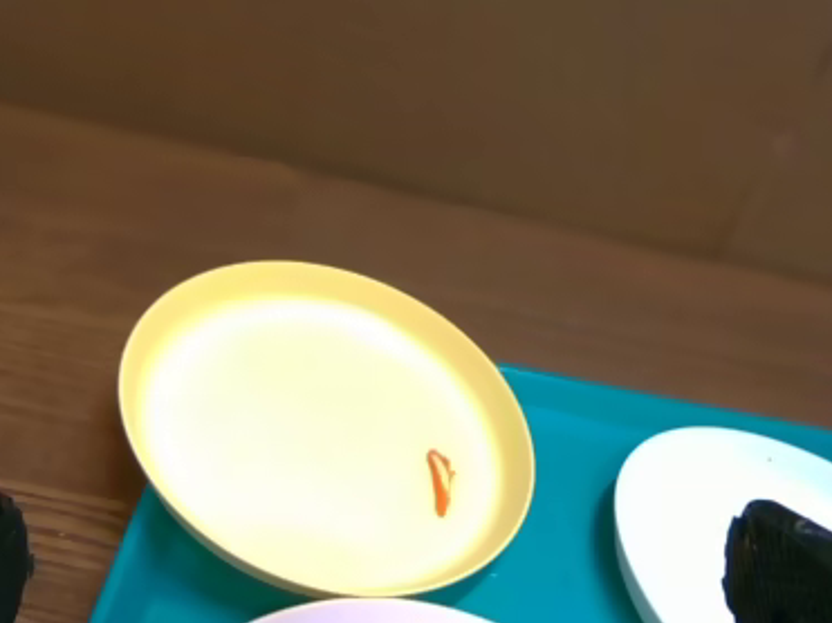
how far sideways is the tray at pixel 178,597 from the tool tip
7.0 cm to the left
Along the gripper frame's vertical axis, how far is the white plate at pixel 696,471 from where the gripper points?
17.5 cm down
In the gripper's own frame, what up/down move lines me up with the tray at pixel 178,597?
14.4 cm down
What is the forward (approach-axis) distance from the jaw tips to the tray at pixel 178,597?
11.0 cm
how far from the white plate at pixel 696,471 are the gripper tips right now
31.8 cm
